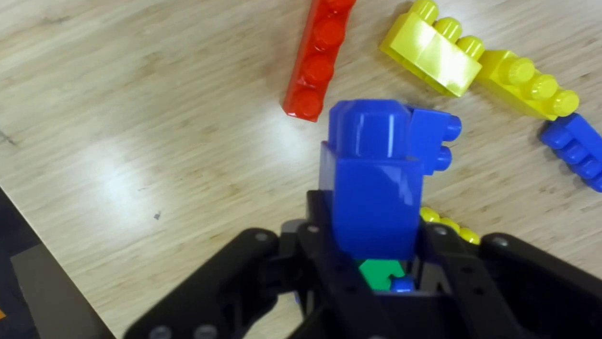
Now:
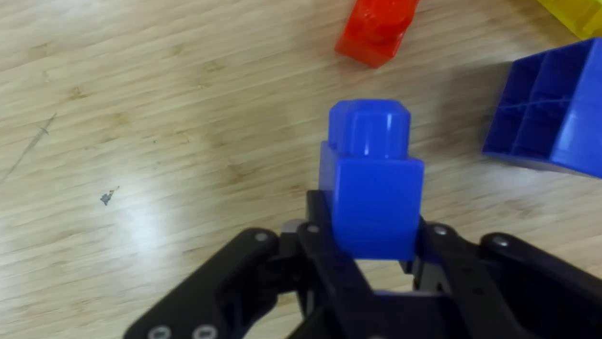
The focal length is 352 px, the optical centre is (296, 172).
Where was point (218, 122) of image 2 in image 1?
[219, 161]
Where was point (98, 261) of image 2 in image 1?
[159, 252]
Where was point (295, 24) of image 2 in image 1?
[257, 97]
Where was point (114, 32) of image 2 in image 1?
[143, 117]
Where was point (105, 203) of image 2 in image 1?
[157, 219]
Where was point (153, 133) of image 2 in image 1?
[179, 174]
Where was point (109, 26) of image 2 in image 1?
[139, 114]
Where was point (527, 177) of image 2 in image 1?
hidden
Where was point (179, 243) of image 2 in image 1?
[207, 233]
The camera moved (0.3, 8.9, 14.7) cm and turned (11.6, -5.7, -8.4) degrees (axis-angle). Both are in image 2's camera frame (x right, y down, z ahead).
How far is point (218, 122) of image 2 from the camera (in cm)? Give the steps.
In image 1: (219, 161)
Lens distortion: small
With the camera's turn undone = (219, 161) rotated by (-11.6, 5.7, 8.4) degrees = (252, 224)
Disparity in y = 224 - 122 = 102 px
Pixels from centre = 224 - 172 = 52 px
Depth = (focal length * move down - pixels from centre * move ahead) / disparity = (352 * 8.9 - 52 * 14.7) / 102 = (3132.8 - 764.4) / 102 = 2368.4 / 102 = 23.2 cm
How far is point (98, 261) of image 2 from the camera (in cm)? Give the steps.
In image 1: (159, 252)
Lens distortion: small
With the camera's turn undone = (159, 252) rotated by (-11.6, 5.7, 8.4) degrees = (175, 307)
Disparity in x = 175 - 98 = 77 px
Pixels from centre = 175 - 296 = -121 px
Depth = (focal length * move right - pixels from centre * move ahead) / disparity = (352 * 0.3 - (-121) * 14.7) / 77 = (105.6 - (-1778.7)) / 77 = 1884.3 / 77 = 24.5 cm
